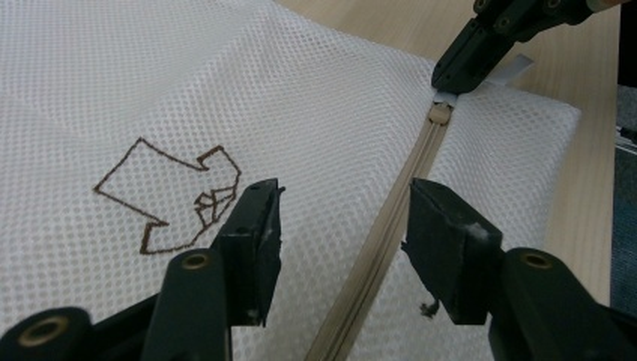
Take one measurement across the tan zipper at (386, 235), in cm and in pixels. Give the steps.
True span ≈ 1.4 cm
Edge pixels: (371, 228), (398, 242)
Span in the image = √((398 − 371)² + (242 − 228)²) = 30 px
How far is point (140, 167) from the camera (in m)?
0.165
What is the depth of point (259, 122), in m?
0.188
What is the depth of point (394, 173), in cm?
17.6
